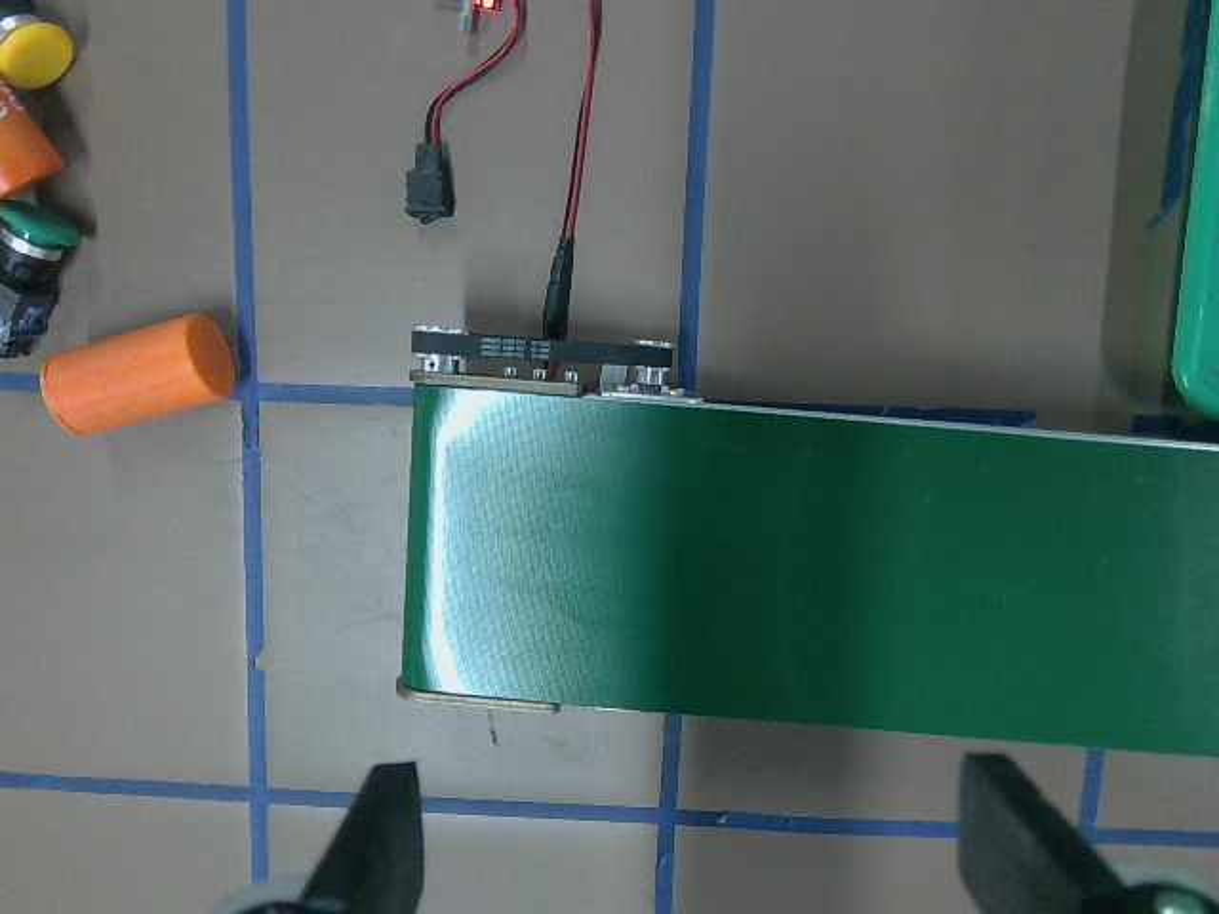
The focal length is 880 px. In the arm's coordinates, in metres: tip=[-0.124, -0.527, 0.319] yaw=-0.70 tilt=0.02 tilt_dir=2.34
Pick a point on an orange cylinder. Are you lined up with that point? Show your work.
Orange cylinder: pixel (172, 366)
Spot straight below the gripper: (658, 523)
Gap right in the image ≈ -0.241 m
Gap up in the image ≈ 0.078 m
Image right, in the arm's axes = (cos(yaw), sin(yaw)) = (cos(-0.70), sin(-0.70)) = (0.765, -0.644)
Image up, in the arm's axes = (-sin(yaw), cos(yaw)) = (0.644, 0.765)
Move = gap right * image right + gap up * image up = -0.241 * (0.765, -0.644) + 0.078 * (0.644, 0.765) = (-0.134, 0.215) m
Target = tip + move = (-0.124, -0.527) + (-0.134, 0.215) = (-0.258, -0.312) m
Distance to move = sqrt((-0.134)^2 + 0.215^2) = 0.253 m
Lined up (within 0.02 m)? 0.253 >= 0.02, so no
